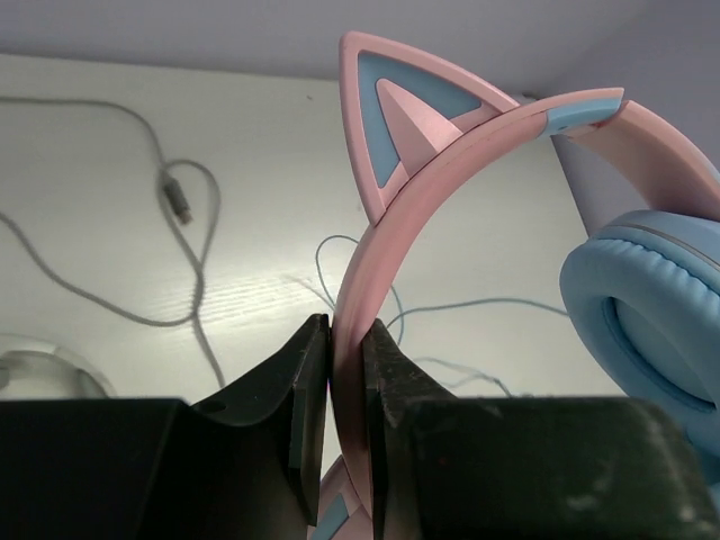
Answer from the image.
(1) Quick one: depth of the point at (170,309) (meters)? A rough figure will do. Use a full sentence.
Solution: The point at (170,309) is at a depth of 0.43 m.
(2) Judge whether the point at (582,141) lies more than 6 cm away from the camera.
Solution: yes
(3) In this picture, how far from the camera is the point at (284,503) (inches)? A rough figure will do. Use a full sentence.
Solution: In camera coordinates, the point at (284,503) has a depth of 3 in.
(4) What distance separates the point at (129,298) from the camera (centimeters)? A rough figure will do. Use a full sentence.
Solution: The point at (129,298) appears at a camera distance of 42 cm.
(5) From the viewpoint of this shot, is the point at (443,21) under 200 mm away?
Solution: no
